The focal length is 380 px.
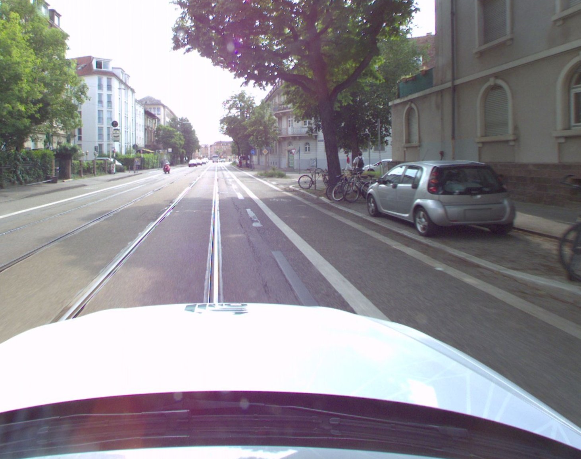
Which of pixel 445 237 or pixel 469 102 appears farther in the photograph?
pixel 469 102

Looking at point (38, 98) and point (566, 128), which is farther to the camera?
point (38, 98)

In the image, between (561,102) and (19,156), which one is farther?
(19,156)

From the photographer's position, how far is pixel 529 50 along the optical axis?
11.9 meters

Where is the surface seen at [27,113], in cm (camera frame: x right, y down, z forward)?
(-1395, -587, 1748)

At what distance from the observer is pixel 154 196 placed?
15028 millimetres

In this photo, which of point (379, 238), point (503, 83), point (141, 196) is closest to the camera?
point (379, 238)

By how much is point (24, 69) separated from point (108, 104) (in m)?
46.3

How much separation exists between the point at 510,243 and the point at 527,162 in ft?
19.9

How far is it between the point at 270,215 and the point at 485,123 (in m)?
8.47

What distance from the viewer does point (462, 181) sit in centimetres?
853

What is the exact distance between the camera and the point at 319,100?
1556 cm

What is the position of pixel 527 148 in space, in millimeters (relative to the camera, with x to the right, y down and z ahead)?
(6629, -2418, 12548)

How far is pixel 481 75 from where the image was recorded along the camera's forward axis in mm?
13761

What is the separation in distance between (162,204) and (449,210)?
28.1ft

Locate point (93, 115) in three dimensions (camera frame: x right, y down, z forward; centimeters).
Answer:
(-3139, -1743, 5473)

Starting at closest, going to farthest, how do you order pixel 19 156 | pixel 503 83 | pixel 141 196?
pixel 503 83 < pixel 141 196 < pixel 19 156

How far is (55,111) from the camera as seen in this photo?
1930cm

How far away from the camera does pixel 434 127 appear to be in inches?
665

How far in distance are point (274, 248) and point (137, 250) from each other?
7.61 ft

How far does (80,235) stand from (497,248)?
24.8 ft

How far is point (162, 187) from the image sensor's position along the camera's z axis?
20413 millimetres

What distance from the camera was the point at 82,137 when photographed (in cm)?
5569
